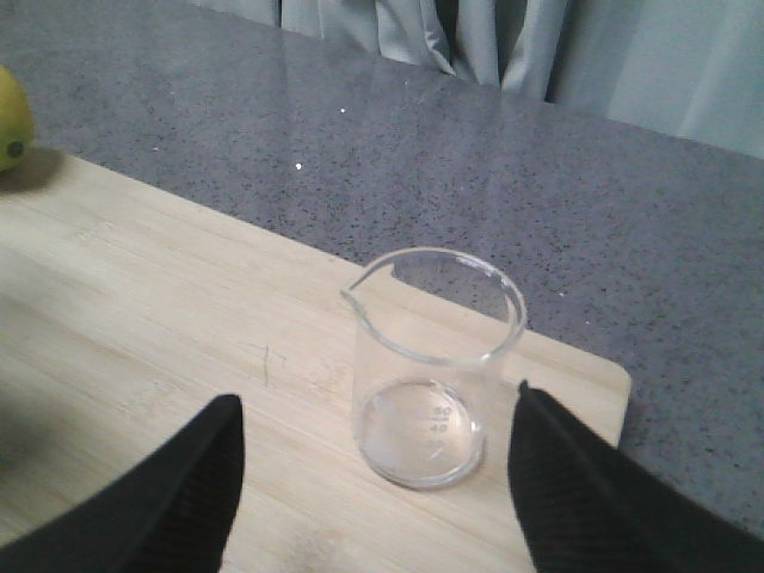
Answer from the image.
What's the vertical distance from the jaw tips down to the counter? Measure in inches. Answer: Around 3.4 in.
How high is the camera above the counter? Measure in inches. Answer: Around 7.1 in.
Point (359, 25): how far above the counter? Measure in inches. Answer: Around 0.9 in.
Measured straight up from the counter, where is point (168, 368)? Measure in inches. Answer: Around 0.7 in.
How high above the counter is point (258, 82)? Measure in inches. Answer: Around 0.0 in.
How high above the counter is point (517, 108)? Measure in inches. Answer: Around 0.0 in.
